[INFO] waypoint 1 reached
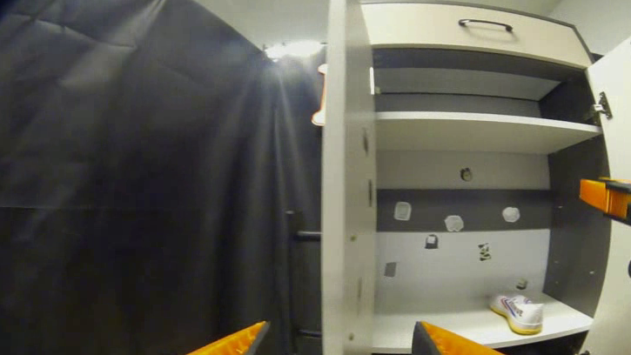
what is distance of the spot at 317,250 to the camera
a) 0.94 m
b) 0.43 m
a)
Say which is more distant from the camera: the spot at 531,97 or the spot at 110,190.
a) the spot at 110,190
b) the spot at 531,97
b)
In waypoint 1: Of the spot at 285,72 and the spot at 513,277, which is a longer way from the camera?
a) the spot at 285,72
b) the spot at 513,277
a)
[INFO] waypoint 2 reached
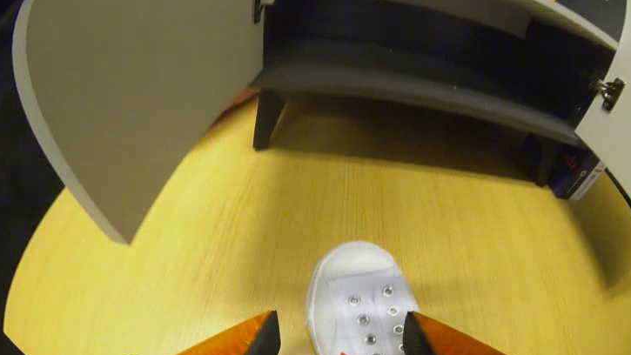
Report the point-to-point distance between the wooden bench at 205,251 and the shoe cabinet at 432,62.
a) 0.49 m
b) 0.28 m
a)
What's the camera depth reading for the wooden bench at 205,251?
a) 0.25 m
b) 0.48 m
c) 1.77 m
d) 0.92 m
a)
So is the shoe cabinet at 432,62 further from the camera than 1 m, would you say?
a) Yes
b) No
b)
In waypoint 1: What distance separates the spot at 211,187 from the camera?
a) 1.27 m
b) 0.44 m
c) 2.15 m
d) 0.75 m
d)
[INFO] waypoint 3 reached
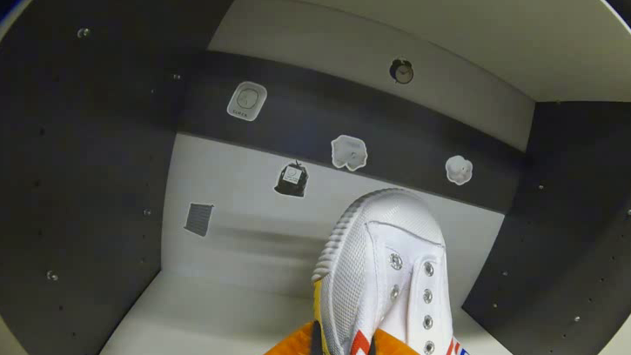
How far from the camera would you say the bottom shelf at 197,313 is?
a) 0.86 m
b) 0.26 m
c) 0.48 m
b)
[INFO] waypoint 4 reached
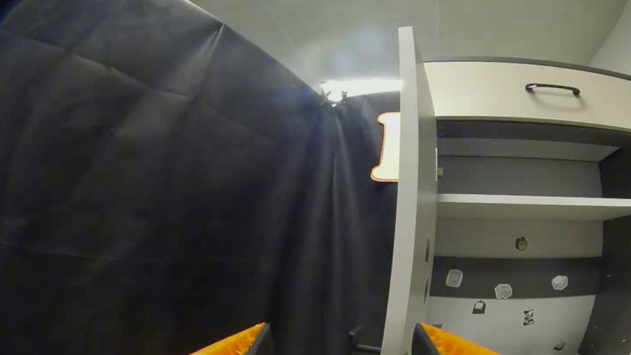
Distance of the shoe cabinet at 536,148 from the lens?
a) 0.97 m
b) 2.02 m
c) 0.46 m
c)
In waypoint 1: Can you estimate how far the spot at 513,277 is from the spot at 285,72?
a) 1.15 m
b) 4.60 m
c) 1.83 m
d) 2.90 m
a)
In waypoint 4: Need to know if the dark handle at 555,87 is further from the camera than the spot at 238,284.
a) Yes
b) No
b)
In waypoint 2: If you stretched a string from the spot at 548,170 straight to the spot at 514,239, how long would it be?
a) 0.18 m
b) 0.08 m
a)
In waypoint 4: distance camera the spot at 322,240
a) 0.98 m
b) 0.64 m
a)
